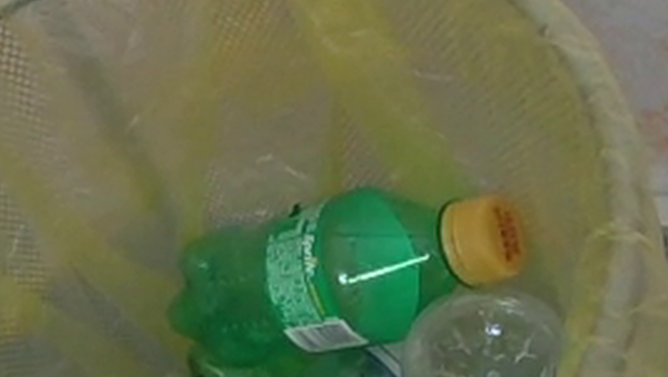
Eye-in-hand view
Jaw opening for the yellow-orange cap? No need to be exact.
~3 centimeters
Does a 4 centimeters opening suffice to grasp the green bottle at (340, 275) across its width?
No
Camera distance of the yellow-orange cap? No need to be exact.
~34 centimeters
